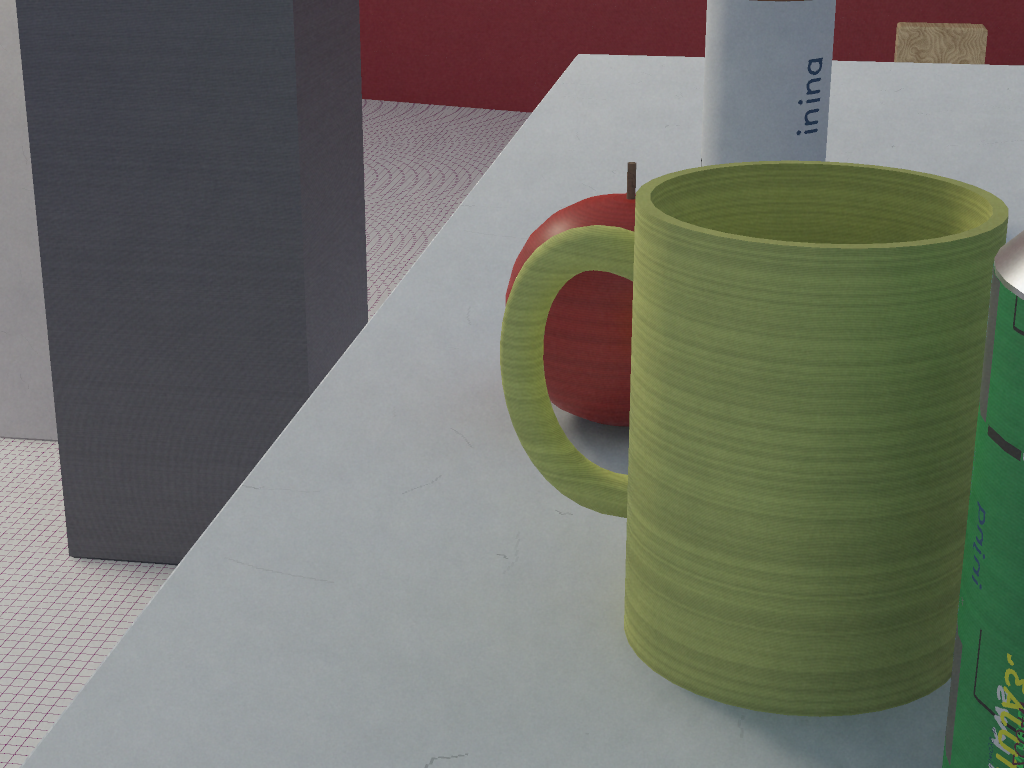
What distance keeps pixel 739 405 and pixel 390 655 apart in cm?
9.7

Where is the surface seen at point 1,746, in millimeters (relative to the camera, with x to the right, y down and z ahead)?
(-453, 322, 1502)

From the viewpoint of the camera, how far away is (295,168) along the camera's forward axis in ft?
5.470

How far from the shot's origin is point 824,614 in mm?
331

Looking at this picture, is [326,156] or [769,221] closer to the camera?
[769,221]

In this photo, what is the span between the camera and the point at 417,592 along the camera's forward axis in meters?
0.390

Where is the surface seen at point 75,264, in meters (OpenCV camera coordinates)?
(-0.449, -0.123, 1.739)

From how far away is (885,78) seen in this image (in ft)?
3.441

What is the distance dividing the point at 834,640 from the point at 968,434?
0.158ft

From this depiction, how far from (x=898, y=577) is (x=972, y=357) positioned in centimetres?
4.5

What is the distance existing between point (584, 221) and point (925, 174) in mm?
124

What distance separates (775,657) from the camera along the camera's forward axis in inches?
13.22

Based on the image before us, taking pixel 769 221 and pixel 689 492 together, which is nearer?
pixel 689 492

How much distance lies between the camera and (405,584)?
1.292ft

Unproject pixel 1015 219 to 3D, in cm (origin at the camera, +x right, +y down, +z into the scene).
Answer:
(21.3, -7.0, 71.7)

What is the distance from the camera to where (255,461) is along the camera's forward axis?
178.3cm

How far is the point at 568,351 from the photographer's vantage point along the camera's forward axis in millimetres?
460

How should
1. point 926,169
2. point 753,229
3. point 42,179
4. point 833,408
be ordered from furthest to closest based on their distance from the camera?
point 42,179 > point 926,169 > point 753,229 > point 833,408

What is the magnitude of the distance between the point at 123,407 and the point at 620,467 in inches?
54.98

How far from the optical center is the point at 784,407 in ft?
1.044

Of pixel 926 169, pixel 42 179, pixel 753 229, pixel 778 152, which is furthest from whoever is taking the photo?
pixel 42 179

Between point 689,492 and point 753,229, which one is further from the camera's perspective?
point 753,229

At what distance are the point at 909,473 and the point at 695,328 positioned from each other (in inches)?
1.95
